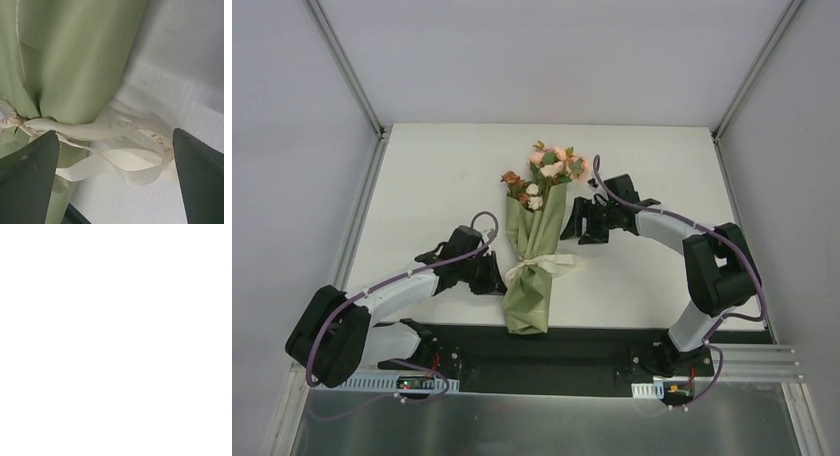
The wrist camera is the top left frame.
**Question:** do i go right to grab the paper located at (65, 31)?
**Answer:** No.

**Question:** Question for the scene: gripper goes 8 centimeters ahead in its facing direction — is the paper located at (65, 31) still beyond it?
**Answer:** No.

